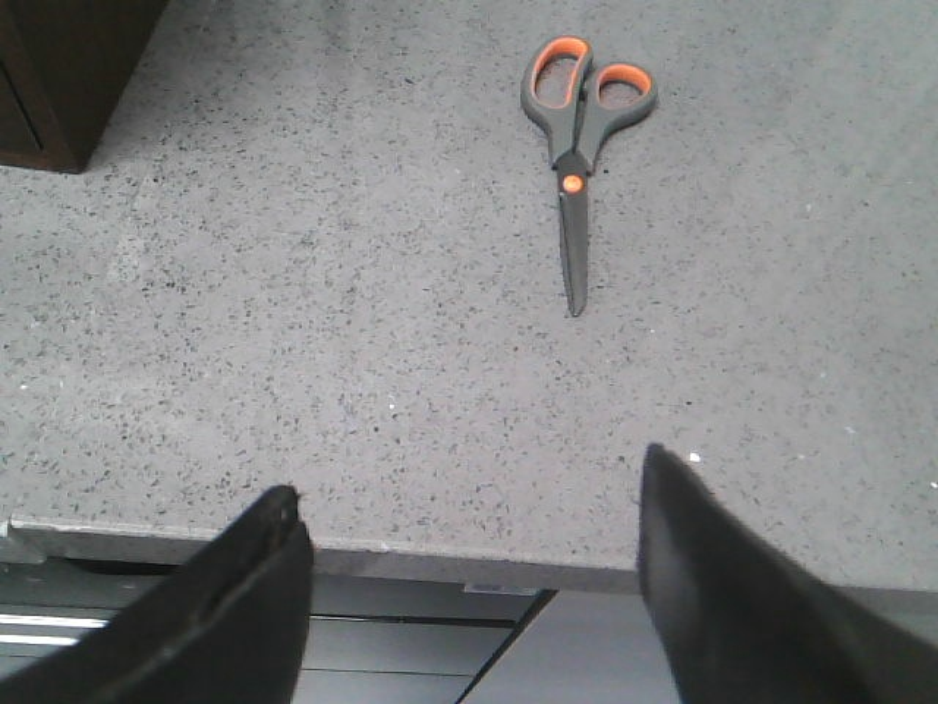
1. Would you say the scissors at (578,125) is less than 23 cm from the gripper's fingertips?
no
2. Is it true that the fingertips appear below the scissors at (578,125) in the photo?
yes
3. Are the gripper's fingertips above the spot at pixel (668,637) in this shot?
yes
